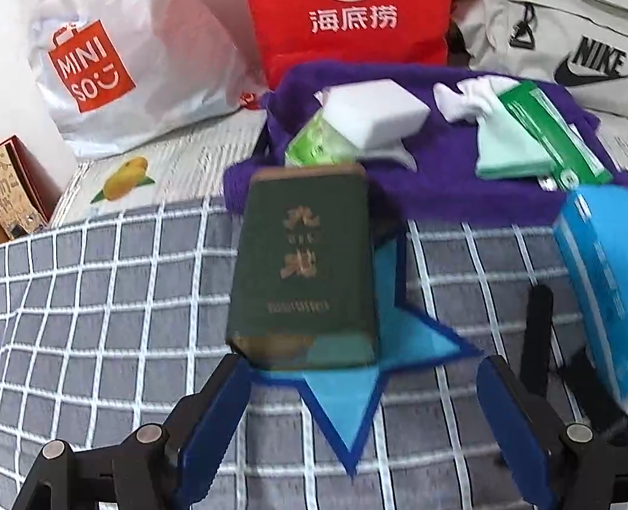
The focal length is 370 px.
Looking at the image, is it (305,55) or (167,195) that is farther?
(305,55)

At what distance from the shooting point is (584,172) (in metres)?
0.25

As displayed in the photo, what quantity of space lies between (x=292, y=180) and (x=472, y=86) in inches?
7.81

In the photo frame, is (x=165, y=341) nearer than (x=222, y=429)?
No

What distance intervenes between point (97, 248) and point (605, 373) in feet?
1.36

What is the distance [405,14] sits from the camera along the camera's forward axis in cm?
33.5

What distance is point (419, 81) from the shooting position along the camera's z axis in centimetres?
37.3

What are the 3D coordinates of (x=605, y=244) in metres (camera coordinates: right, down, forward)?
(0.187, -0.009, 0.180)

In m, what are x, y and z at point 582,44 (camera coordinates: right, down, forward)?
(0.317, -0.267, 0.299)

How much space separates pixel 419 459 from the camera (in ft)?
0.58

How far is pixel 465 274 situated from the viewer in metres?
0.24

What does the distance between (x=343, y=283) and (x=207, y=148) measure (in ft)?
0.88

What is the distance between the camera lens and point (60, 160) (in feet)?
1.95

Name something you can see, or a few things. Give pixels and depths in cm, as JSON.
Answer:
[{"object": "purple towel", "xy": [465, 185], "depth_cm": 24.6}, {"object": "white Miniso bag", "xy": [104, 31], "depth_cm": 25.3}, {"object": "white-and-mint cloth", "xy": [495, 138], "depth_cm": 28.2}, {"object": "dark green box", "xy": [303, 275], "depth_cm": 19.0}, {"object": "white sponge block", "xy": [373, 114], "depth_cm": 25.4}, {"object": "green packet", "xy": [311, 147], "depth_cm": 29.4}]

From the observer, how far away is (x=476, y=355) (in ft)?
0.69

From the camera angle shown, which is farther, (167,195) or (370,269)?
(167,195)

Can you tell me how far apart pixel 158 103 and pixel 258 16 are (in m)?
0.15

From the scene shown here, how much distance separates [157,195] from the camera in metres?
0.34
